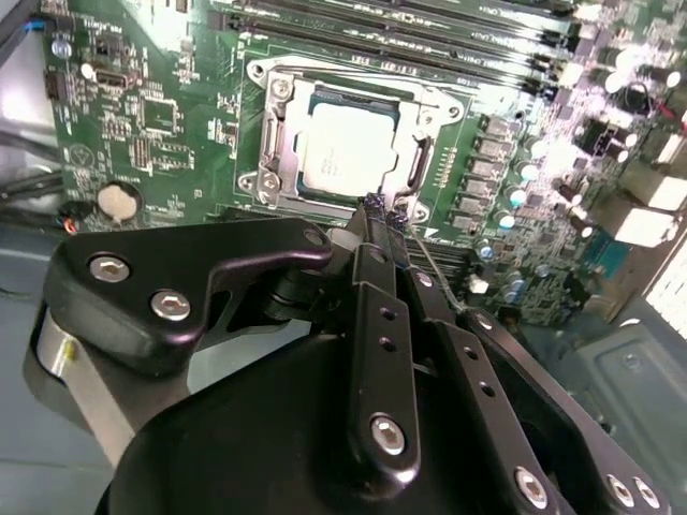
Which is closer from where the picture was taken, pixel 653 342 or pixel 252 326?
pixel 252 326

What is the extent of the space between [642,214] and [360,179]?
13.5 cm

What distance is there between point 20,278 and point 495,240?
25.7 cm

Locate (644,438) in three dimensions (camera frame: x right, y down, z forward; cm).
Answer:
(12.7, 7.7, 17.6)

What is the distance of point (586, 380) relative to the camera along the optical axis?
0.210m

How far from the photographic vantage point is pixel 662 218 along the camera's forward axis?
20.0cm

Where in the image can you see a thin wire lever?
(430, 258)

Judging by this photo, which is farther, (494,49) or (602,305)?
(602,305)

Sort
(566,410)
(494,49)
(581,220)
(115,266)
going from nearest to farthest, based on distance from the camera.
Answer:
(115,266), (566,410), (494,49), (581,220)

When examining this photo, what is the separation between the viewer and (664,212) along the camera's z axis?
201 mm

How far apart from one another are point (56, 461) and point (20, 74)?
183 mm

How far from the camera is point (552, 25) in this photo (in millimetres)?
182

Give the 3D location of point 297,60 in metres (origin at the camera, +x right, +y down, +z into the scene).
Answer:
(-0.020, -0.087, 0.190)

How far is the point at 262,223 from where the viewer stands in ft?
0.345

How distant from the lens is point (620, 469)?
8.2 centimetres

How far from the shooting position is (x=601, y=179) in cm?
22.1

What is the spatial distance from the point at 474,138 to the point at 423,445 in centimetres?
17.3

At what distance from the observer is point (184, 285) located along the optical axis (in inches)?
3.00
